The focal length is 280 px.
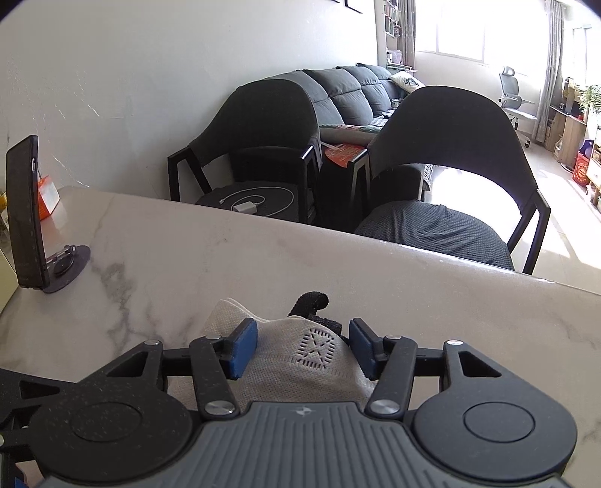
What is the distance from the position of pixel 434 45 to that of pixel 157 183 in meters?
4.51

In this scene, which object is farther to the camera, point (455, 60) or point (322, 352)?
point (455, 60)

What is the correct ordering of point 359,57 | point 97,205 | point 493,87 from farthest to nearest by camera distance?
point 493,87 > point 359,57 > point 97,205

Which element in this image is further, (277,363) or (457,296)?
(457,296)

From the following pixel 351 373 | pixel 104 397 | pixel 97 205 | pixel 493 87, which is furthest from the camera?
pixel 493 87

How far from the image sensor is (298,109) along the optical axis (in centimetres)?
81.8

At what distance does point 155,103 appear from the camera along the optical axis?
2.486 ft

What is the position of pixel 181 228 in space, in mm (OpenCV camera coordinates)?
(-137, -35, 294)

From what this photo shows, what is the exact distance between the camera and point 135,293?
222 millimetres

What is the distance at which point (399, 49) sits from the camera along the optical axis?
10.465ft

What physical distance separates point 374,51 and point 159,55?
120.63 inches

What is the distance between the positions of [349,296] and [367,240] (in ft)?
0.22

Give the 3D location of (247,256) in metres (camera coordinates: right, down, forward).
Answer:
(-0.049, -0.003, 0.246)

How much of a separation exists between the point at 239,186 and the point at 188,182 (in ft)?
0.68

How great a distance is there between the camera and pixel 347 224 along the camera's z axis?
0.84 meters

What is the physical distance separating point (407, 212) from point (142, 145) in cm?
89.6

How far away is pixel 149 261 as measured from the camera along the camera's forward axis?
256 millimetres

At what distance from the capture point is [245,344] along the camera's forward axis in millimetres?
112

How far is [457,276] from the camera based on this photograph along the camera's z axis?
0.20 meters

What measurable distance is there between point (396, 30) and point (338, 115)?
3128 mm

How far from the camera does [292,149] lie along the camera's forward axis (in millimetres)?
923

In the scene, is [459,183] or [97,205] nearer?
[97,205]

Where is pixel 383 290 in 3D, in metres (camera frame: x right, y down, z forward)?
(0.060, 0.022, 0.201)
